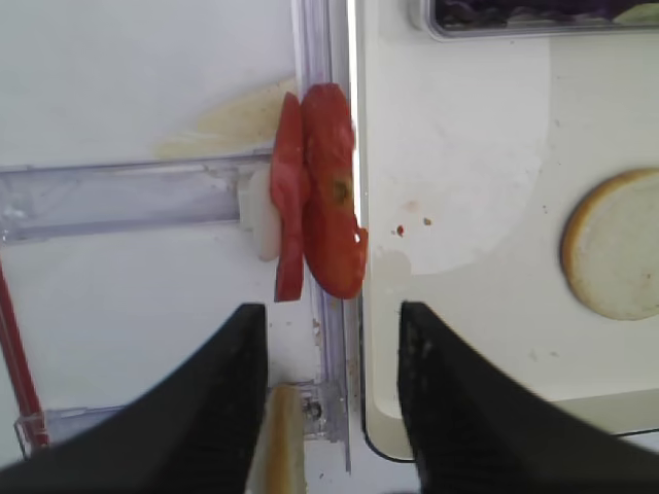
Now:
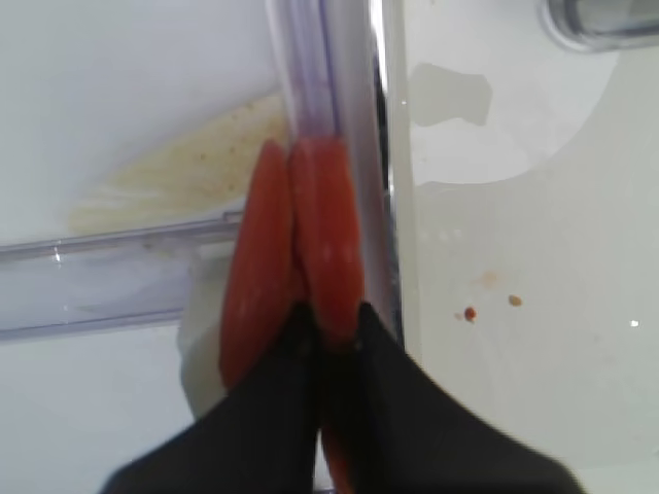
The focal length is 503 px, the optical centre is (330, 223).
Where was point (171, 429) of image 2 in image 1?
[196, 316]
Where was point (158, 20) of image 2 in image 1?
[233, 33]
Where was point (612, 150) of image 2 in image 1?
[475, 124]
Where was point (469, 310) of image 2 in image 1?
[399, 227]
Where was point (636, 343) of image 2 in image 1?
[503, 257]
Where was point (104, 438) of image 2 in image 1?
[146, 322]
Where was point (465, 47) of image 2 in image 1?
[394, 60]
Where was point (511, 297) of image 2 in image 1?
[425, 219]
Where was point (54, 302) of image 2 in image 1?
[137, 205]
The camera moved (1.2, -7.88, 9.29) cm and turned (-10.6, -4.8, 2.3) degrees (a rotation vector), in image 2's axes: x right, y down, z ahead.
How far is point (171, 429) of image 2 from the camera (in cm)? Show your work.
In image 1: (196, 316)
Lens distortion: small
Without the rotation = (196, 316) rotated by (10.6, 4.8, -2.3) degrees = (244, 225)
Parallax in y = 225 − 429 = -204 px
Pixels from centre = 225 − 223 = 2 px
Depth = (focal length × move down − pixels from centre × move ahead) / parallax = (503 × (-7.88) − 2 × 9.29) / (-204) = (-3963.64 − 18.58) / (-204) = -3982.22 / (-204) = 19.5 cm
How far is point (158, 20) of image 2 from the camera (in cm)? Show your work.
In image 1: (233, 33)
Lens distortion: small
Without the rotation = (233, 33) rotated by (10.6, 4.8, -2.3) degrees = (259, -75)
Parallax in x = 259 − 158 = 101 px
Pixels from centre = 259 − 330 = -71 px
Depth = (focal length × move right − pixels from centre × move ahead) / parallax = (503 × 1.2 − (-71) × 9.29) / 101 = (603.6 − (-659.59)) / 101 = 1263.19 / 101 = 12.5 cm
